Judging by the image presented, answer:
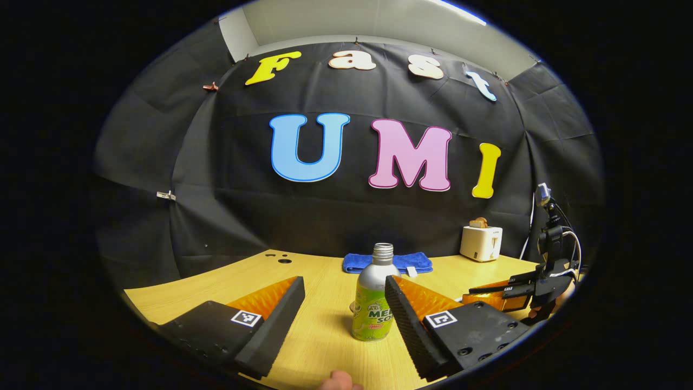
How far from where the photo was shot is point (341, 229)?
67.0 centimetres

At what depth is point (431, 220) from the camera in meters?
0.673

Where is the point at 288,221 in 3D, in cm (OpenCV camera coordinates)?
(-23.3, 10.3, 66.4)

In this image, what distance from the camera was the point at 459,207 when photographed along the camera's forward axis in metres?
0.672

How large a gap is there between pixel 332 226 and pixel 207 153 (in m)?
0.733

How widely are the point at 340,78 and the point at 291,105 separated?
0.281 meters

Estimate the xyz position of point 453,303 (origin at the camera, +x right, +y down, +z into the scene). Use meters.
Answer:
(0.068, 0.075, 0.075)

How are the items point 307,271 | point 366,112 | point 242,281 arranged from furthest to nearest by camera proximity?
point 366,112
point 307,271
point 242,281

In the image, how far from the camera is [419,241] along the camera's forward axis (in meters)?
0.678

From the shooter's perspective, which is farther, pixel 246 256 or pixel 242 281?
pixel 246 256

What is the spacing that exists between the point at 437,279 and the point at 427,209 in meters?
0.334

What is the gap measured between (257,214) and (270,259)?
0.215m

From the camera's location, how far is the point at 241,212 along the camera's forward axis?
2.114 feet

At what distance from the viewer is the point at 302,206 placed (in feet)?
2.154

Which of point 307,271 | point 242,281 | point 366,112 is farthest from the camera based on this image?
point 366,112

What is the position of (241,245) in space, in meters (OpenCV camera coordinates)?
(-0.464, 0.233, 0.641)

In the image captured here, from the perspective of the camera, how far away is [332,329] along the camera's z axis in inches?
9.12

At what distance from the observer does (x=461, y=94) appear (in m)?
0.650

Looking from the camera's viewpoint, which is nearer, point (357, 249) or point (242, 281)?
point (242, 281)

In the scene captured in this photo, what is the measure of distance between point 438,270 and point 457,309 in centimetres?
57.8

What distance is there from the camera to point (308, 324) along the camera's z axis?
238mm

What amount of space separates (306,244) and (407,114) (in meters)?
0.776

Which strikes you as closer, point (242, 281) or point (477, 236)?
point (242, 281)
